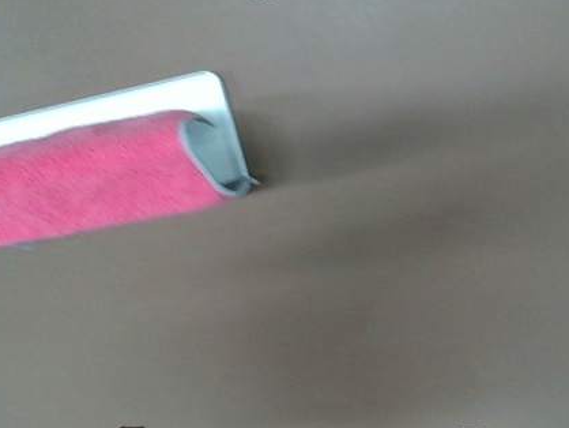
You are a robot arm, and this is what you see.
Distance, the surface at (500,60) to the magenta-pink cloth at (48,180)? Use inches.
13.3 in
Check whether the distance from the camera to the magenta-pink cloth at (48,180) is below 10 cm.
No
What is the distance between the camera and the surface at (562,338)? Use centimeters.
46.7 cm
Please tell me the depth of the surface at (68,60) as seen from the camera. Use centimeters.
46.3 cm
